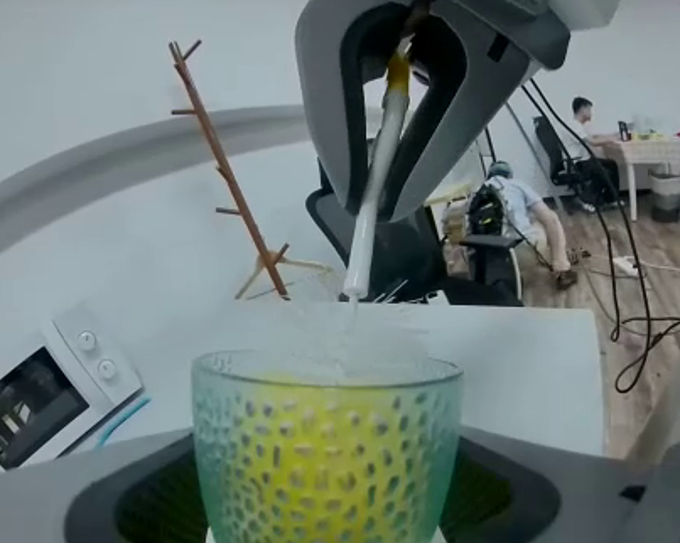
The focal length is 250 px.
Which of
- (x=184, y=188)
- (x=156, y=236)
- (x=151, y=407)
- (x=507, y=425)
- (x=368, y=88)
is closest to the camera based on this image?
(x=507, y=425)

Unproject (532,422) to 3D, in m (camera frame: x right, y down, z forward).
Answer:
(0.166, 0.122, 0.167)

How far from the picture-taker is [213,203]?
1002 millimetres

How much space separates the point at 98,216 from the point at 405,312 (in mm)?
1023

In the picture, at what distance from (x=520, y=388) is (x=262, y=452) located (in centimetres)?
25.0

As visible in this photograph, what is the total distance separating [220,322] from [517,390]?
74.4 centimetres

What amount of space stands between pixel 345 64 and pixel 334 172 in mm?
47

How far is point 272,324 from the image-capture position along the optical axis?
0.559 m

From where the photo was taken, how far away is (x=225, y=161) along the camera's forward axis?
0.786m

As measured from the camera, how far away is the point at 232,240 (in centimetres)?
105.0

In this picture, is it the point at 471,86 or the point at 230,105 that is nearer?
the point at 471,86

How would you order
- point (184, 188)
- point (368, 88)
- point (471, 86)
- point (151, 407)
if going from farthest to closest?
1. point (368, 88)
2. point (184, 188)
3. point (151, 407)
4. point (471, 86)

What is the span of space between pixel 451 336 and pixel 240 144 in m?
1.225

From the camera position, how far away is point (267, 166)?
1.213 meters

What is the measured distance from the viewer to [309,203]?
1076mm

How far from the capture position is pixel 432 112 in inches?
4.04

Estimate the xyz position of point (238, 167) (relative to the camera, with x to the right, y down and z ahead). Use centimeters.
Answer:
(-46.0, -49.1, 110.2)

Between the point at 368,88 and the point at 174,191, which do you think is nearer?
the point at 174,191

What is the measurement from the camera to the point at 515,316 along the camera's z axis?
0.982 ft

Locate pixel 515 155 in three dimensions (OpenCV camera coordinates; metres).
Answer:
(2.287, -1.548, 2.913)

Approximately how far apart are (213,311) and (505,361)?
91.3cm

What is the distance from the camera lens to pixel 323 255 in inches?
56.03
